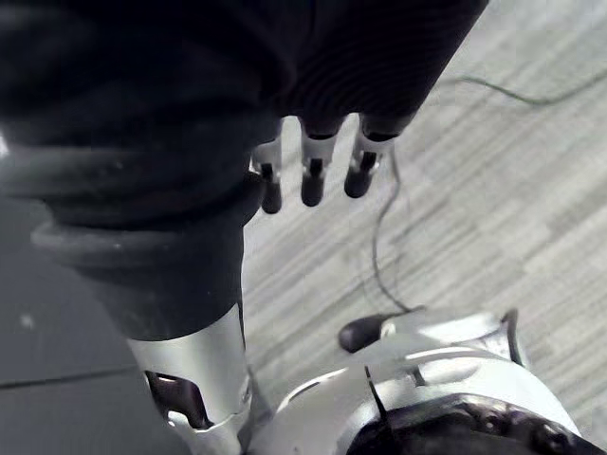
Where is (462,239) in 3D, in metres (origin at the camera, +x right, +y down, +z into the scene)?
(0.302, 0.004, 0.518)

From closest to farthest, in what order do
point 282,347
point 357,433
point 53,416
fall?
point 357,433, point 53,416, point 282,347

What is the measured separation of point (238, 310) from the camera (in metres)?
0.087

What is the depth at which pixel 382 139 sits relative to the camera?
0.388 ft

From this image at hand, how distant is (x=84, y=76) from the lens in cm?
3.6

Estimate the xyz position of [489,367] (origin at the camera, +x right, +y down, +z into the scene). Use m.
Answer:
(0.125, 0.084, 0.183)

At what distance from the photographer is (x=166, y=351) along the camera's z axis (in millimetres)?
71

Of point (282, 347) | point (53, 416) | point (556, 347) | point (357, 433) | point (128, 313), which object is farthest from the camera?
point (282, 347)

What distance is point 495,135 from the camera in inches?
20.98

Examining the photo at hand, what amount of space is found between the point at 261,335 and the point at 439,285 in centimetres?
37.2

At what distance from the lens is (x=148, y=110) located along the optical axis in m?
0.042

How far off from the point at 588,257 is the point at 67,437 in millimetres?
740

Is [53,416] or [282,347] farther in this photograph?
[282,347]

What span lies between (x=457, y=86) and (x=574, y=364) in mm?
534

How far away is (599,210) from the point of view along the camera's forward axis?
0.454m

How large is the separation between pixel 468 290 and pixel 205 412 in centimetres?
52.8

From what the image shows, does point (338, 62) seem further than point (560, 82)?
No

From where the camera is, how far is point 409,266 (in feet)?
1.774

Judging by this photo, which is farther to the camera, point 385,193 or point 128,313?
point 385,193

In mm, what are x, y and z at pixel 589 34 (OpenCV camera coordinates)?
(552, -381, 509)

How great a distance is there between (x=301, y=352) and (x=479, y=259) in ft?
1.238

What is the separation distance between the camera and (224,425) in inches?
3.81

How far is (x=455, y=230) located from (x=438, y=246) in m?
0.042
